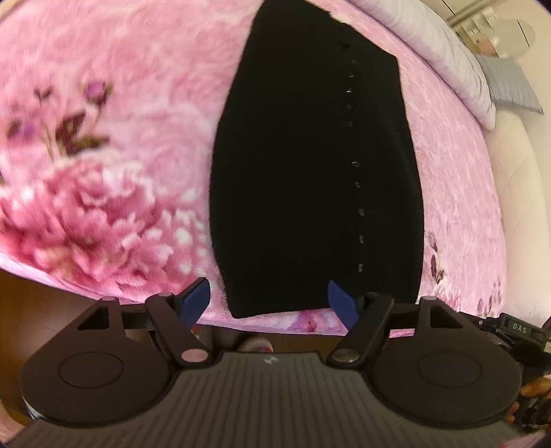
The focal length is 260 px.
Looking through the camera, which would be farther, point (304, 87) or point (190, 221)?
point (304, 87)

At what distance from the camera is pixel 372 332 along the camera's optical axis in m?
0.069

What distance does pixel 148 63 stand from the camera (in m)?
0.259

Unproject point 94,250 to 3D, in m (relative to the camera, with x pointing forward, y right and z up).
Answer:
(0.197, -0.162, -0.027)

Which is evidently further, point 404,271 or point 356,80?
point 356,80

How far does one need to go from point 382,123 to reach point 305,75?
0.573 feet

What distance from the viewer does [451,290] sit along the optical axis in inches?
18.22

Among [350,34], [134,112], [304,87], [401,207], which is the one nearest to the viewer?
[134,112]

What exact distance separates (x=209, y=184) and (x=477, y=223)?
2.725 feet

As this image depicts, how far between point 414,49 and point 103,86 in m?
1.016

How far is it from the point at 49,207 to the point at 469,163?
43.14 inches

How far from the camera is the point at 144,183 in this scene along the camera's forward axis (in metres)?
0.231

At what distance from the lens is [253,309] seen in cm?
24.9

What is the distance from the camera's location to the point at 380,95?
1.525ft

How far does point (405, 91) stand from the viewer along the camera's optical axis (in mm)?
575

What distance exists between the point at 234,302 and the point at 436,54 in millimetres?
1088

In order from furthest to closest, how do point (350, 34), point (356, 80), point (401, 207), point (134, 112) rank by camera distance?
point (350, 34)
point (356, 80)
point (401, 207)
point (134, 112)

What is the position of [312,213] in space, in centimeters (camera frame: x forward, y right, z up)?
(30.0, 5.0, 0.9)

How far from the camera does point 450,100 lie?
783 mm

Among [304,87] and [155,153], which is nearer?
[155,153]

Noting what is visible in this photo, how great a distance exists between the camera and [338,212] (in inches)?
12.54

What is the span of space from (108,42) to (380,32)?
788mm

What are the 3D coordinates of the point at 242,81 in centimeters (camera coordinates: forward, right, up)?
(30.8, -3.6, 18.6)
